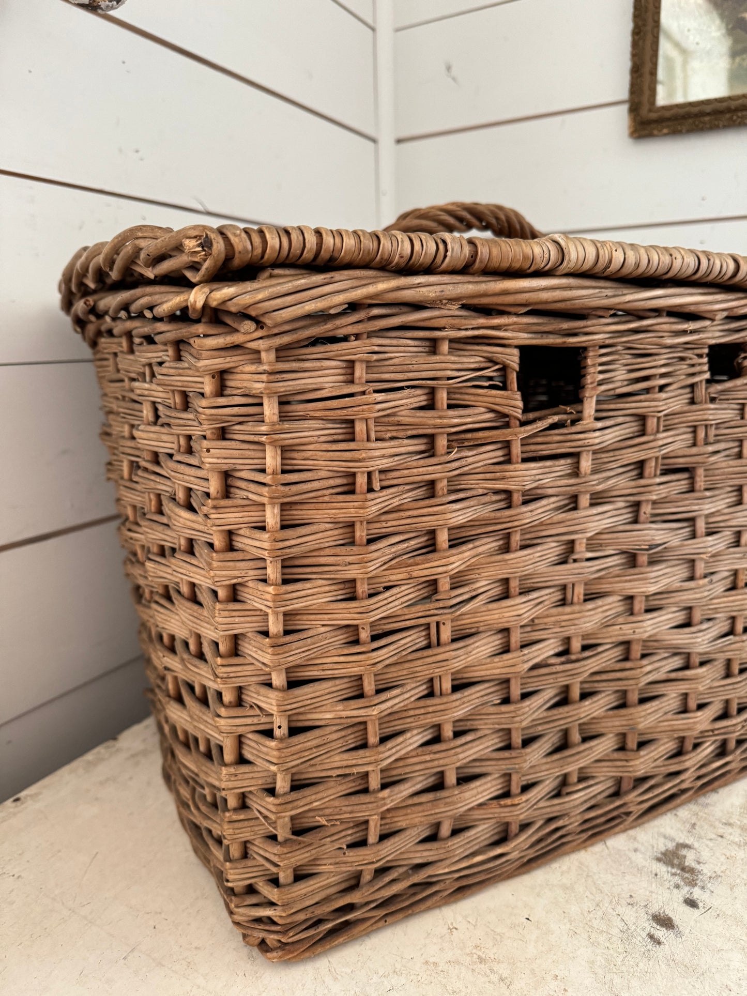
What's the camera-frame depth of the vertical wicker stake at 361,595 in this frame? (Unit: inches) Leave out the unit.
20.1
